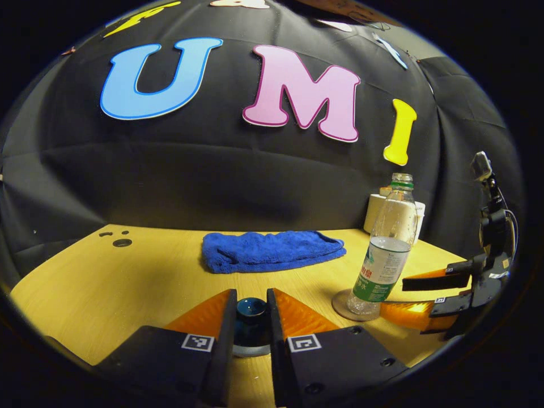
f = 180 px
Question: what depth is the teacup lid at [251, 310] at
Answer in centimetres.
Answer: Around 11.3cm.

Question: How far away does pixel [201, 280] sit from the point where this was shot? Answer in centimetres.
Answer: Around 28.4cm.

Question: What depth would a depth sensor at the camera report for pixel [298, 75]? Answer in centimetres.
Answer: Around 38.0cm.

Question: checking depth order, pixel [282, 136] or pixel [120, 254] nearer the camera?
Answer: Pixel [120, 254].

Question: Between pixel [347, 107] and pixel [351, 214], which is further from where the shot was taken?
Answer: Pixel [351, 214].

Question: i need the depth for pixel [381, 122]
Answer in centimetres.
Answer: Around 49.0cm.

